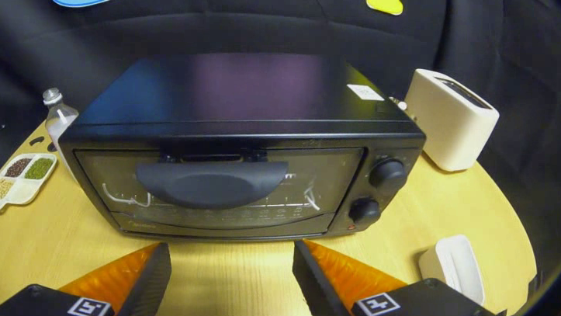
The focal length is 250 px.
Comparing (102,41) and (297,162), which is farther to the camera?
(102,41)

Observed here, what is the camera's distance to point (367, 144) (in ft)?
0.574

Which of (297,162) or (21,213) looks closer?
(297,162)

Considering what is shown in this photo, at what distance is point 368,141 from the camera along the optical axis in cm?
17.4

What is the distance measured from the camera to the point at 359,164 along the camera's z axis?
0.623 feet

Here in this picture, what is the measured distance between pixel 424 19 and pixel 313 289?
3.295 feet

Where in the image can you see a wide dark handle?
(211, 182)

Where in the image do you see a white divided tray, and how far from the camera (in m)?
(24,178), 0.287 m

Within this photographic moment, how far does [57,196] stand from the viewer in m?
0.289

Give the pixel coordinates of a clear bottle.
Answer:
[59, 116]

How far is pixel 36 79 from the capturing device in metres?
0.462

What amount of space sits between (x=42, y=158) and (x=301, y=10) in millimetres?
759

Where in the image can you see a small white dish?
(455,263)

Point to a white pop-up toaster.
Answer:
[451,119]

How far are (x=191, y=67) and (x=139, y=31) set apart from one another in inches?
18.36

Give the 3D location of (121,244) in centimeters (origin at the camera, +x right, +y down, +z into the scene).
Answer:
(-19.1, 13.0, 25.5)

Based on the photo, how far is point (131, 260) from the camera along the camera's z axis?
0.362ft

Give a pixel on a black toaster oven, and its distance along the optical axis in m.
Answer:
(237,158), 0.164 m

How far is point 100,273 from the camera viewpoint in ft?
0.291

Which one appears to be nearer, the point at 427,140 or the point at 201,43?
the point at 427,140

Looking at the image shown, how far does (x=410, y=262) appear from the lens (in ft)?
0.879

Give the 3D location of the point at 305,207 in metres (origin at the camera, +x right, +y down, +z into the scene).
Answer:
(0.023, 0.050, 0.222)

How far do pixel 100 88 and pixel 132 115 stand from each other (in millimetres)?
619
